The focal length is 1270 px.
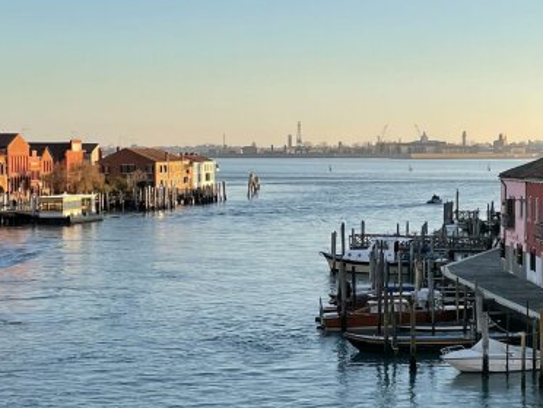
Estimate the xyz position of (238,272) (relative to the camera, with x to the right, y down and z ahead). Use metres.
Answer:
(-1.86, 3.89, 72.31)

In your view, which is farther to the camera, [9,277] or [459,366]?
[9,277]

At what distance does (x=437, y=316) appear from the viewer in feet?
154

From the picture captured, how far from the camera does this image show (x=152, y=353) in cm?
4452

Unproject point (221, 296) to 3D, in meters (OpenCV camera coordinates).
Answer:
(-2.41, 4.40, 61.02)

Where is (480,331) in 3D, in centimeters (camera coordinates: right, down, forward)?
(674, 409, 4076)

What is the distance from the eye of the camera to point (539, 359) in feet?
125

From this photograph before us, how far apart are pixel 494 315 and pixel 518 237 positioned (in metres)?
5.77

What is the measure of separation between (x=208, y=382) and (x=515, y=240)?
19478mm

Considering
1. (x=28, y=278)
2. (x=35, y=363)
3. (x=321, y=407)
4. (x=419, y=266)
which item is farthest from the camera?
(x=28, y=278)

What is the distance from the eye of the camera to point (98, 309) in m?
56.1

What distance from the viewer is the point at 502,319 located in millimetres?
47328

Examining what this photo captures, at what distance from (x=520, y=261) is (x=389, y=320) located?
10.6 meters

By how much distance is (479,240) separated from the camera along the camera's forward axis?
73.4 meters

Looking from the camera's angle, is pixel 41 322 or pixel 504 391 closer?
pixel 504 391

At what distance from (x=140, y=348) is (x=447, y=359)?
11.8m

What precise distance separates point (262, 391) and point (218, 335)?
10803 mm

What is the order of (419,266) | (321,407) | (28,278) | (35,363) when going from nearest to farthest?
1. (321,407)
2. (35,363)
3. (419,266)
4. (28,278)

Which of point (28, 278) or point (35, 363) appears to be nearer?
point (35, 363)

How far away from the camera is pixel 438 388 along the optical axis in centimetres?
3787

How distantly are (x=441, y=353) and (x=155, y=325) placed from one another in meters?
13.3

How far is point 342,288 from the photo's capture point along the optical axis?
4851cm

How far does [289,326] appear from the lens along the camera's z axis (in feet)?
165
